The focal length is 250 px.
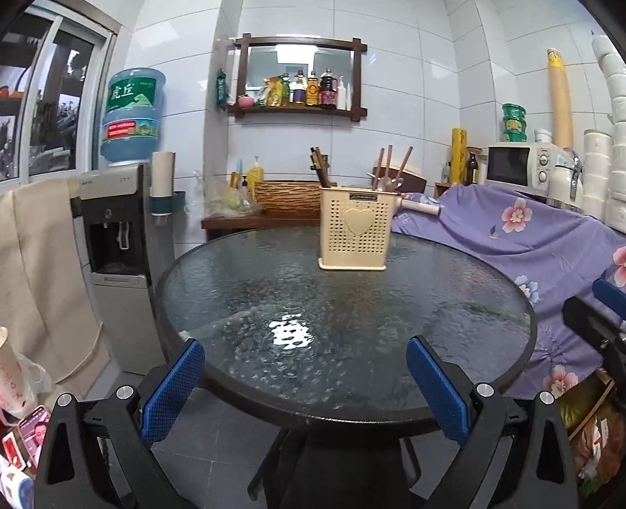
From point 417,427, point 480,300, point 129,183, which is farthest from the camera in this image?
point 129,183

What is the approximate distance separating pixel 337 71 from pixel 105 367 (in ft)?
6.547

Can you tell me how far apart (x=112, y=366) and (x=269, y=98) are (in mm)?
1589

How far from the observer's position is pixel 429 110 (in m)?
1.310

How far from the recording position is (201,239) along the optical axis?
1.050m

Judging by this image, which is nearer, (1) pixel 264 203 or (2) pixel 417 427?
(2) pixel 417 427

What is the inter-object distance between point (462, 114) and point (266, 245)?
1.595 metres

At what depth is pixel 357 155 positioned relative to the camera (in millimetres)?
1381

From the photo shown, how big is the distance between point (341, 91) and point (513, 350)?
139.5 cm

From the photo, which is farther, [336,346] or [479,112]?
[479,112]

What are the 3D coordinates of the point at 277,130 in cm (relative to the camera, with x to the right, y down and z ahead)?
(-19.8, -70.4, 130.0)

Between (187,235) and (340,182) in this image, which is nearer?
(187,235)

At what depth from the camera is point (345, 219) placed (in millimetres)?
457

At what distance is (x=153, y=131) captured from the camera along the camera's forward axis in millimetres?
766

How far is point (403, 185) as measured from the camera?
3.956 feet

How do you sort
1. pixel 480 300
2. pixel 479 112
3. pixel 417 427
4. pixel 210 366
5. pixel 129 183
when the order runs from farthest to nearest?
pixel 479 112
pixel 129 183
pixel 480 300
pixel 210 366
pixel 417 427

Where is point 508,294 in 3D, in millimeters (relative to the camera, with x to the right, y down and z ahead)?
(401, 75, 400)

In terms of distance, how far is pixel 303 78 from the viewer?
1.163m

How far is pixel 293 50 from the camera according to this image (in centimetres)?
114.5

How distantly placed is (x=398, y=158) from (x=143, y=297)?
1512 millimetres

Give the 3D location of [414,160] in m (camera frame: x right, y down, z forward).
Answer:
(0.634, -0.588, 1.412)

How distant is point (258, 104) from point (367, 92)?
643mm

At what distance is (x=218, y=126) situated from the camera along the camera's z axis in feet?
3.549
